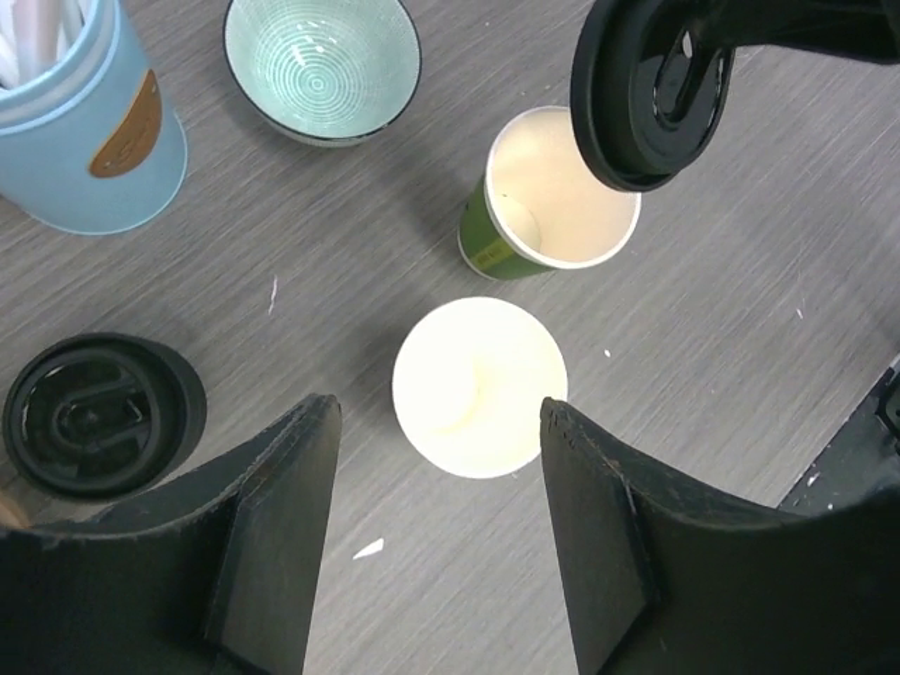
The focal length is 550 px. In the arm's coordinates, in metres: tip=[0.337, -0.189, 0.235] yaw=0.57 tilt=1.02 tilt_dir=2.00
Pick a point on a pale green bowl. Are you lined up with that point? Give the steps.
Pale green bowl: at (322, 63)
Where the gripper would land if it went straight down: (362, 409)
Offset right in the picture: about -0.033 m
Offset up in the picture: about 0.224 m
Picture right, in the arm's axes = (cos(yaw), sin(yaw)) = (cos(0.57), sin(0.57)) = (0.842, 0.540)
Picture up, in the arm's axes = (-sin(yaw), cos(yaw)) = (-0.540, 0.842)
Move = offset right * picture right + offset up * picture up = -0.033 * (0.842, 0.540) + 0.224 * (-0.540, 0.842) = (-0.149, 0.171) m
Goal = tip + move = (0.337, -0.189) + (-0.149, 0.171) = (0.188, -0.018) m
Length of the move = sqrt((-0.149)^2 + 0.171^2) = 0.227 m
Lined up (within 0.02 m)? 0.227 >= 0.02, so no
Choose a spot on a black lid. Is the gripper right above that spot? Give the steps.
Black lid: at (650, 87)
Where the gripper would land if it went straight down: (362, 409)
Offset right in the picture: about 0.094 m
Offset up in the picture: about 0.128 m
Picture right, in the arm's axes = (cos(yaw), sin(yaw)) = (cos(0.57), sin(0.57)) = (0.842, 0.540)
Picture up, in the arm's axes = (-sin(yaw), cos(yaw)) = (-0.540, 0.842)
Move = offset right * picture right + offset up * picture up = 0.094 * (0.842, 0.540) + 0.128 * (-0.540, 0.842) = (0.010, 0.159) m
Goal = tip + move = (0.337, -0.189) + (0.010, 0.159) = (0.347, -0.030) m
Length of the move = sqrt(0.010^2 + 0.159^2) = 0.159 m
Lined up (within 0.02 m)? 0.159 >= 0.02, so no
